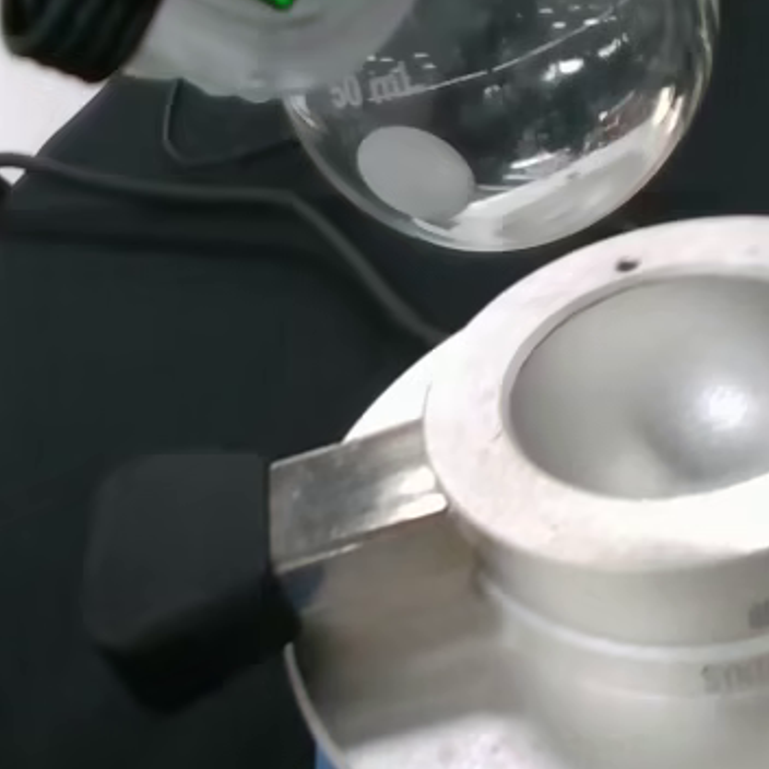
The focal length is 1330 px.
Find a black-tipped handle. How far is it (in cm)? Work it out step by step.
Position in the image: (184, 606)
Opposite edges: (84, 597), (269, 563)
Size in pixels = sqrt((269 - 84)**2 + (597 - 563)**2) = 188 px
Actual size ~ 2.9 cm
Depth = focal length * actual size / size in pixels = 1330 * 2.9 / 188 = 20.5 cm
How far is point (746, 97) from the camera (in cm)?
47.3
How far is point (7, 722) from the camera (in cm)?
36.2
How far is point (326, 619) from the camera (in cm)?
20.9
